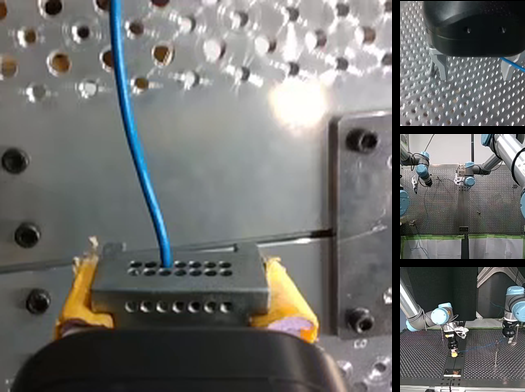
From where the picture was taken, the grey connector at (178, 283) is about 11.0 centimetres away.
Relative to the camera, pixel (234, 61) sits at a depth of 19.6 centimetres.
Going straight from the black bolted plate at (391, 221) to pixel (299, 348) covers 15.2 centimetres.
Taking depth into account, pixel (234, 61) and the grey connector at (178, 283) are 11.4 centimetres apart.
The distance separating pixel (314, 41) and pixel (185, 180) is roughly 7.5 centimetres.
